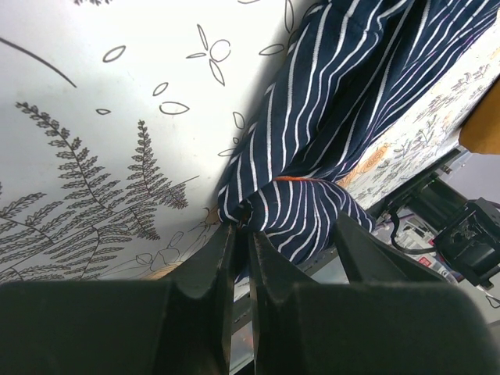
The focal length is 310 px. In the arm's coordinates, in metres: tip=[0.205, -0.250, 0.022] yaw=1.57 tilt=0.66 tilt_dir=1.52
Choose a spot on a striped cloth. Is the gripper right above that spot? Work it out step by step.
Striped cloth: at (363, 58)
Where the gripper would land: (228, 213)
Error right in the picture ~ 0.049 m
Error up in the picture ~ 0.073 m
Picture right, in the arm's axes = (cos(yaw), sin(yaw)) = (cos(1.57), sin(1.57)) = (0.001, 1.000)
Picture up, in the arm's axes = (-sin(yaw), cos(yaw)) = (-1.000, 0.001)
Move = error right * picture right + error up * picture up = 0.049 * (0.001, 1.000) + 0.073 * (-1.000, 0.001) = (-0.073, 0.049) m
New position = tip + move = (0.205, -0.250) + (-0.073, 0.049) = (0.132, -0.201) m
Length of the move = sqrt((-0.073)**2 + 0.049**2) = 0.088 m
Lined up (within 0.02 m)? 0.088 >= 0.02, so no
